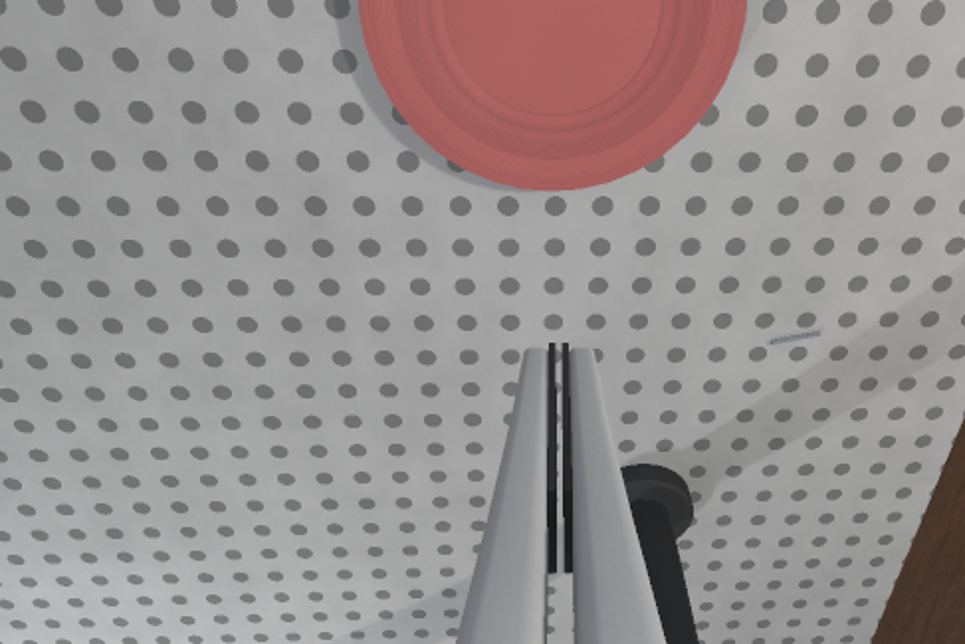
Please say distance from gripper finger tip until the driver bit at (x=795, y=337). My estimate: 432 mm.
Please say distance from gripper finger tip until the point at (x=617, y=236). My estimate: 349 mm.
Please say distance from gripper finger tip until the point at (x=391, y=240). My estimate: 359 mm.
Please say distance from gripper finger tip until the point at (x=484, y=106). My estimate: 312 mm.
